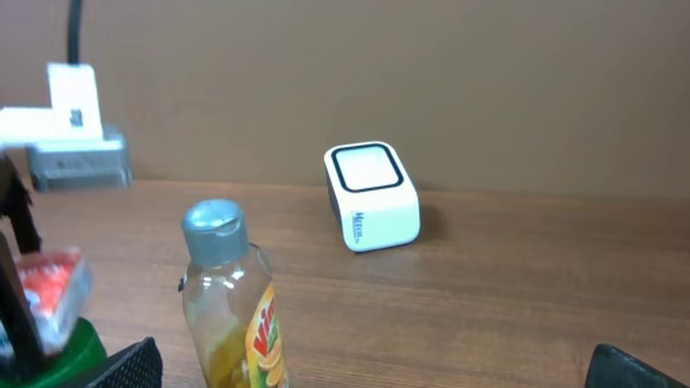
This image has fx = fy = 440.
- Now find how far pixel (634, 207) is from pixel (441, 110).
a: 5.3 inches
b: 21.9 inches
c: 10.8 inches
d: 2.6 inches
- c
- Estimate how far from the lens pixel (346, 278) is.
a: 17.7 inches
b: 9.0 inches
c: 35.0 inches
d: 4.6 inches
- a
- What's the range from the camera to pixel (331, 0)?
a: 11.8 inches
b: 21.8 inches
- b
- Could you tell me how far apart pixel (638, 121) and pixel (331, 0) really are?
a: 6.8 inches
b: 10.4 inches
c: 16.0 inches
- c
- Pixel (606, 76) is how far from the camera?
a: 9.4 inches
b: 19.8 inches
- b
